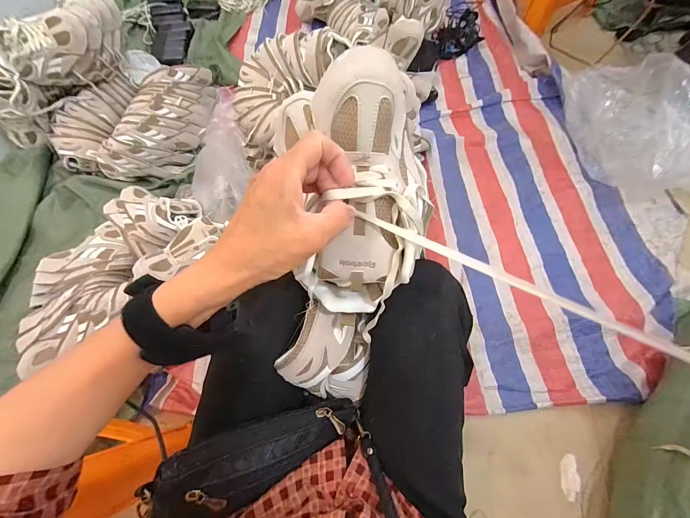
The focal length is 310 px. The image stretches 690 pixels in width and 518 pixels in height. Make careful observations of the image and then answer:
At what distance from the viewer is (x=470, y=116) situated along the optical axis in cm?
105.8

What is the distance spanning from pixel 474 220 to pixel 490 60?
666mm

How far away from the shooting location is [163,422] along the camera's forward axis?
730 mm

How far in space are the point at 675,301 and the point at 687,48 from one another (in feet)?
2.963

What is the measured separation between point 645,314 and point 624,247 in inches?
8.23

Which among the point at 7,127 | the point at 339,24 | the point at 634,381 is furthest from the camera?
the point at 339,24

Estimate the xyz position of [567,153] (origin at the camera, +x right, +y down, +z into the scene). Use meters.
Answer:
(0.705, -0.335, 0.974)

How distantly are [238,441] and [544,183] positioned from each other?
1093mm

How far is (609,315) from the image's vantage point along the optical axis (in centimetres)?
80.8

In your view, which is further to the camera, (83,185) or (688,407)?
(83,185)

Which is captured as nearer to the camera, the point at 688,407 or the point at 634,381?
the point at 688,407

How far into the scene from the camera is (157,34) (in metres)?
1.161

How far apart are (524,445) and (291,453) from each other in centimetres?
67.0

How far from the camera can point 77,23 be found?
77.5 cm

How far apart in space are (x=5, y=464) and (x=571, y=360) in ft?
3.277

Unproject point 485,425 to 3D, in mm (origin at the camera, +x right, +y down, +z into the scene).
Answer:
(331, 394, 726)

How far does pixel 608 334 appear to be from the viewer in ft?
2.666

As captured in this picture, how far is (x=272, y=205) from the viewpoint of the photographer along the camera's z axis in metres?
0.200

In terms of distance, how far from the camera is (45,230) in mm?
884

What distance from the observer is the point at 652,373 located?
74.1cm

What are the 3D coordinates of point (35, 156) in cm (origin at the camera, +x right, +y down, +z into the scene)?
(-92.8, -30.7, 92.2)

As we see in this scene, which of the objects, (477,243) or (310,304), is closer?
(310,304)

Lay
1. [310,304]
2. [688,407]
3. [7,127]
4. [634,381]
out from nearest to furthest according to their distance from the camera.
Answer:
[310,304] < [688,407] < [634,381] < [7,127]
